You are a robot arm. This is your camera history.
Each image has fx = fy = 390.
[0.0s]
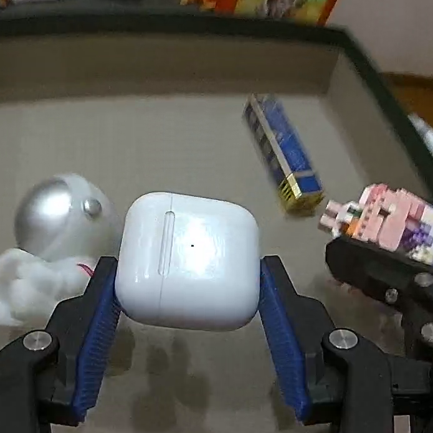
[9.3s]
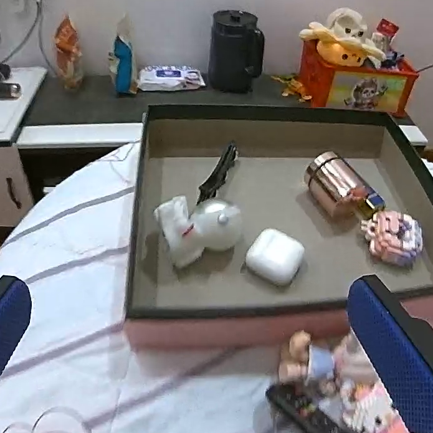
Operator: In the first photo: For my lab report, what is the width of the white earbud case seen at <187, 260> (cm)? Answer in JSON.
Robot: {"value_cm": 4}
